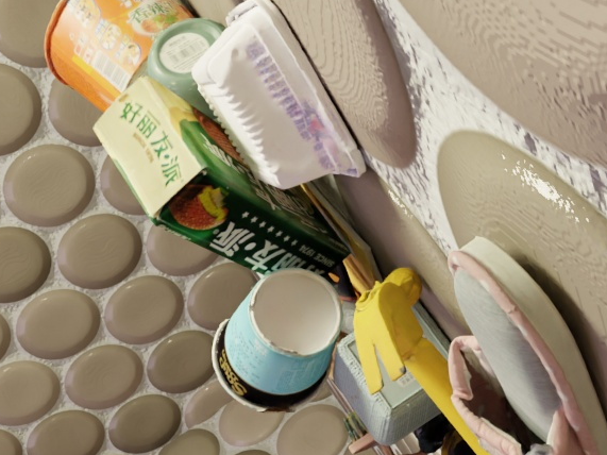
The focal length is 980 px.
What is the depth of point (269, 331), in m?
0.782
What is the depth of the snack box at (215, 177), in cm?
82.0
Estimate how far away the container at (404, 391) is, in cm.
82.5
